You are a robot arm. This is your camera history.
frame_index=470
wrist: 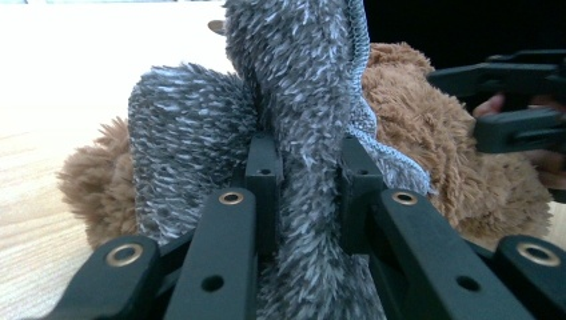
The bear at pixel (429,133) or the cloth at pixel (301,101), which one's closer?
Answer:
the cloth
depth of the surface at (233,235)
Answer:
approximately 6.2 centimetres
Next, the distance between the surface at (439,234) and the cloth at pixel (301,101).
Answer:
approximately 5.3 centimetres
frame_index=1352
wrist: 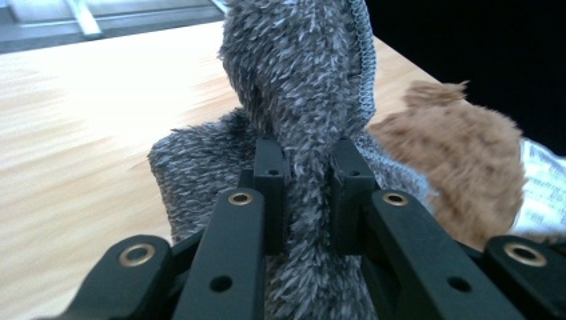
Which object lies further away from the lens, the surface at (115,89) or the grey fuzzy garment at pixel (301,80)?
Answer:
the surface at (115,89)
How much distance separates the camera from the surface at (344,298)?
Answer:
approximately 9.0 centimetres
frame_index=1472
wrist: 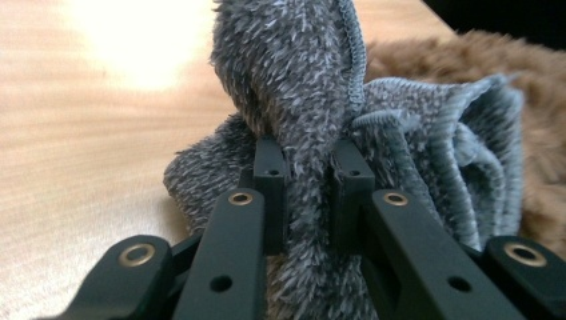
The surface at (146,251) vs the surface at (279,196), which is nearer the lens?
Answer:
the surface at (146,251)
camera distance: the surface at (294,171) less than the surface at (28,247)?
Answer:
yes
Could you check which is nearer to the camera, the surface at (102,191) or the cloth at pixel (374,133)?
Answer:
the cloth at pixel (374,133)
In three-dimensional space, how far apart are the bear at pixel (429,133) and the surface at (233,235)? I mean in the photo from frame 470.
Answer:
approximately 15.7 centimetres
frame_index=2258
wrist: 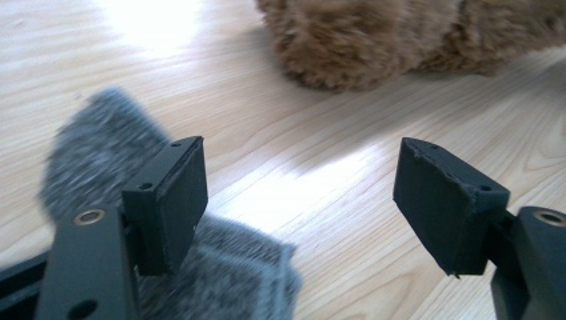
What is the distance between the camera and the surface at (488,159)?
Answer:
approximately 22.4 centimetres
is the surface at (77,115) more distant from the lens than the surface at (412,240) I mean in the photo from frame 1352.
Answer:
yes
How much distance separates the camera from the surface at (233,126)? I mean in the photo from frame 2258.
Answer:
approximately 20.2 centimetres
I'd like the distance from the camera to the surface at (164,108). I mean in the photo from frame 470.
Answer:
approximately 9.7 centimetres
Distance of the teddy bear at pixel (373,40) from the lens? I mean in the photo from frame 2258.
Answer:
approximately 19.0 centimetres
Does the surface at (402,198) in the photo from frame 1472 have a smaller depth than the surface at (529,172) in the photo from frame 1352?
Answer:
yes
